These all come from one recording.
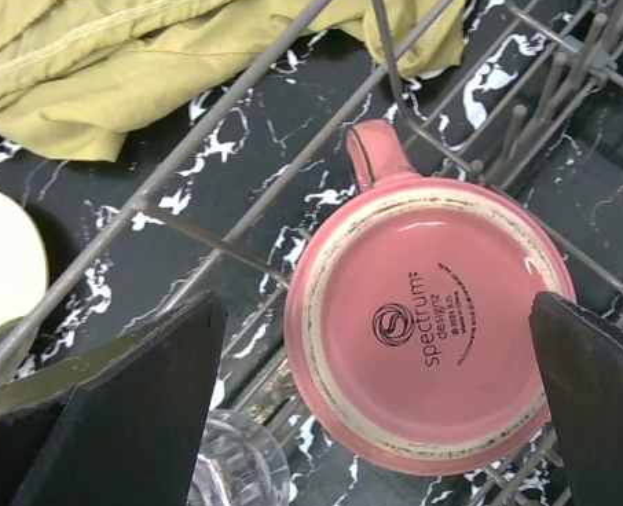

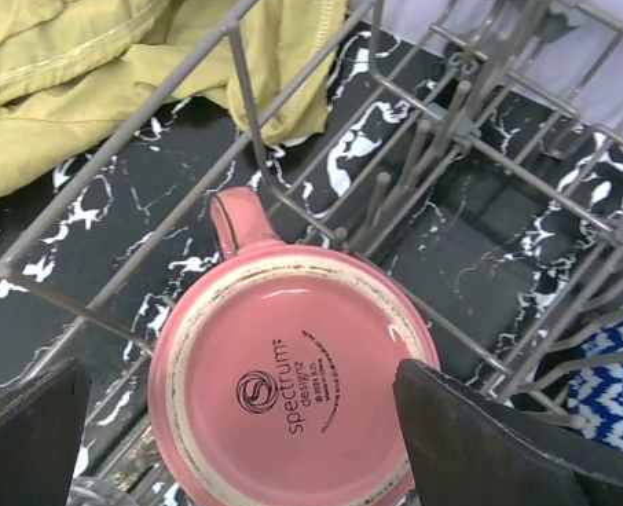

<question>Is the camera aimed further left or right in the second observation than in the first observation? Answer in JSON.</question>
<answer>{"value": "right"}</answer>
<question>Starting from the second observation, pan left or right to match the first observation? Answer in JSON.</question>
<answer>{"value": "left"}</answer>
